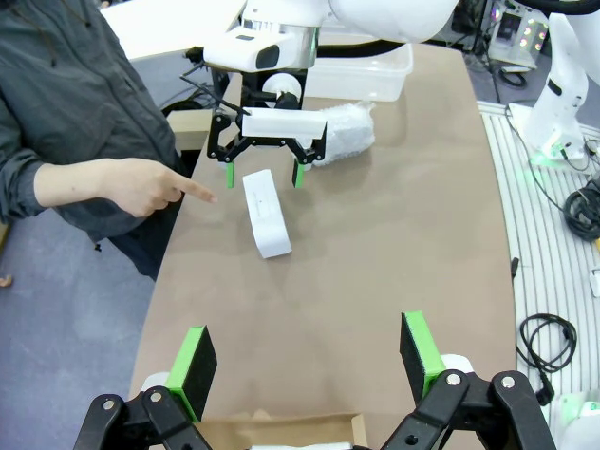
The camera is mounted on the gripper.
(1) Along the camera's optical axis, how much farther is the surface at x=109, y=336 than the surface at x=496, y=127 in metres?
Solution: ~0.588m
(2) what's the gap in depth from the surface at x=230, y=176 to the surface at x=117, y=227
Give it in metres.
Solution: ~0.240m
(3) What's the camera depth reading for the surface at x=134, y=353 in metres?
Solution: ~1.395m
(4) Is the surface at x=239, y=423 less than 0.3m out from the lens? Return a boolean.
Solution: false
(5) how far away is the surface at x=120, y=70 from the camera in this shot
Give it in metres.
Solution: ~0.576m
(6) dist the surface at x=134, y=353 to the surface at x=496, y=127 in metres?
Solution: ~1.681m
